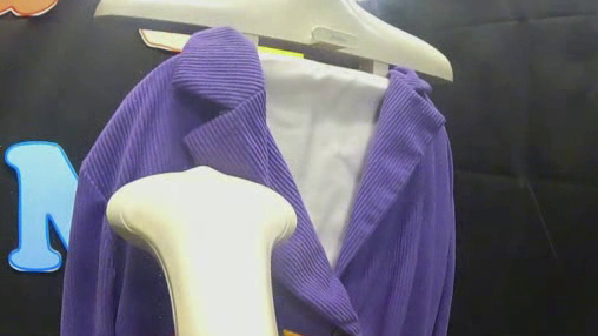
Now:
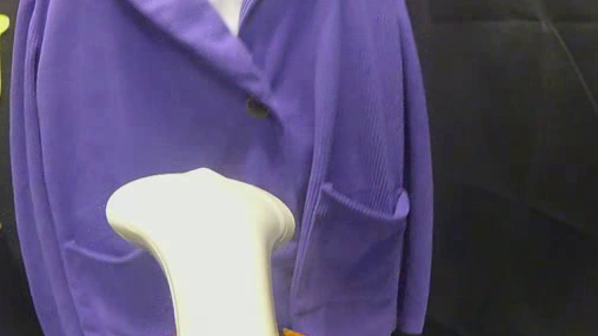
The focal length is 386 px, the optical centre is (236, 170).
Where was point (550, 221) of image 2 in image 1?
out of view
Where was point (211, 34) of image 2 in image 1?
[324, 284]
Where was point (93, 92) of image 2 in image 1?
out of view
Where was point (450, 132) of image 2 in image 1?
hidden
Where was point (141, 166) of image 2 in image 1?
out of view
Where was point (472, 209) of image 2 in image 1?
out of view
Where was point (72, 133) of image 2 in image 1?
out of view
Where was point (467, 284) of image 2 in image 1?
out of view
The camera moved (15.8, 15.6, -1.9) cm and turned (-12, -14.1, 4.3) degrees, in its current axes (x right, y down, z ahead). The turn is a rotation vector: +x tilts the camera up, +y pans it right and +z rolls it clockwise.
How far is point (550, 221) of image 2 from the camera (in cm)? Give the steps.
Same point in image 1: out of view, so can't triangulate
Estimated depth ≈ 49.6 cm
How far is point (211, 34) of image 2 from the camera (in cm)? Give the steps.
Same point in image 1: (324, 284)
Lens distortion: too large to triangulate
Estimated depth ≈ 28.2 cm
